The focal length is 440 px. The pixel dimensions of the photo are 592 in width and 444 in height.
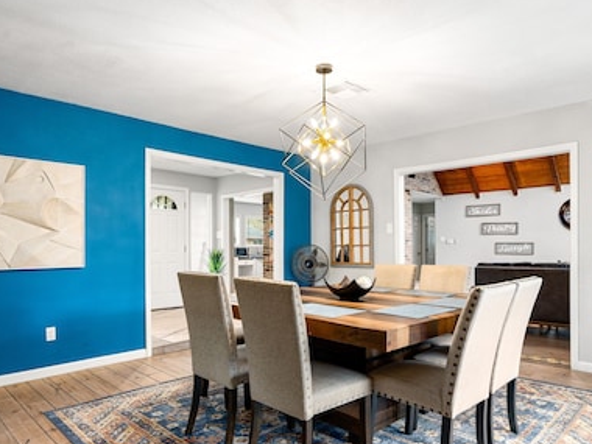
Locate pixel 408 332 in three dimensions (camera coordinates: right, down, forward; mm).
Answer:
(507, 497, 1901)

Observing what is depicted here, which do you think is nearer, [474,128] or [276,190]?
[474,128]

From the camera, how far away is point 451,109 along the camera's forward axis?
3.89 metres

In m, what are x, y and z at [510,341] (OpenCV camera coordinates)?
(1.10, 0.62, 2.15)

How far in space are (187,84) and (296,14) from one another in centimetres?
130

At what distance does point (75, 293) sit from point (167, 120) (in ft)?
5.87

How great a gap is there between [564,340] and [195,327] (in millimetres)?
4241

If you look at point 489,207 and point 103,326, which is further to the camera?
point 489,207

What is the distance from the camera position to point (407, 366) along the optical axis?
83.7 inches

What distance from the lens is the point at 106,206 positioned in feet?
13.2

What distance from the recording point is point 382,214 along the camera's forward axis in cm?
510

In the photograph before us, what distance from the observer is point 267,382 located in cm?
194

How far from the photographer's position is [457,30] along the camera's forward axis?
244 centimetres

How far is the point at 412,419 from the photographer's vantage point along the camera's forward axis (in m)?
2.38

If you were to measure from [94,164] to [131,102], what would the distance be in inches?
26.0

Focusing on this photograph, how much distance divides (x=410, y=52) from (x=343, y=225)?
3015 mm

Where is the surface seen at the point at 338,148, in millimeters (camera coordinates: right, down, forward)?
(296, -486, 2975)

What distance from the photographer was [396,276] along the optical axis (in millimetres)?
3645

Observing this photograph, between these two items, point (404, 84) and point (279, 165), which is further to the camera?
point (279, 165)

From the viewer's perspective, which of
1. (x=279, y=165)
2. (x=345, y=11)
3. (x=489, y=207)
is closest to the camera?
(x=345, y=11)

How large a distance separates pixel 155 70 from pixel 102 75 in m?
0.42

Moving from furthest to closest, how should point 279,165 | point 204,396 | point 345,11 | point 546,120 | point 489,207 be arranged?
point 489,207 → point 279,165 → point 546,120 → point 204,396 → point 345,11

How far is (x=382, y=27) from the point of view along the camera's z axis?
7.96 ft
